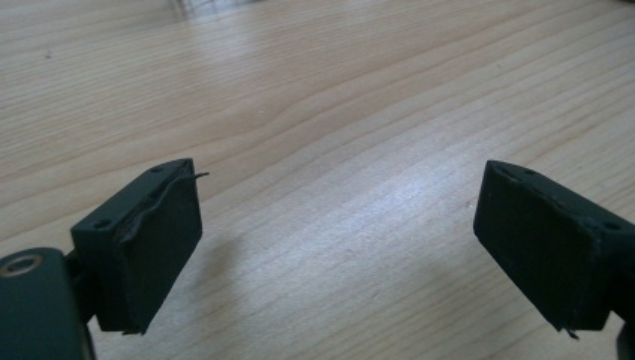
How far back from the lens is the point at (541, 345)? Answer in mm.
99
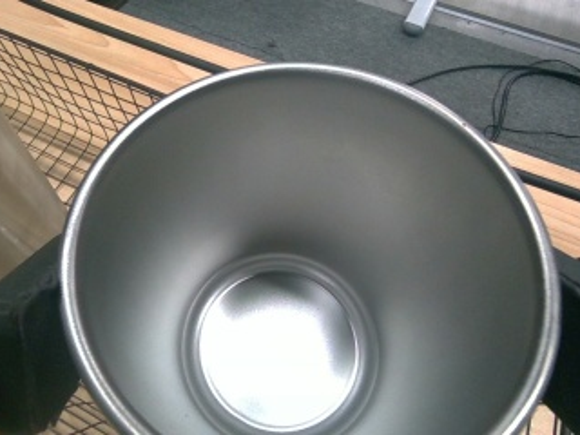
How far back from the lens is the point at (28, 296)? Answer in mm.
58
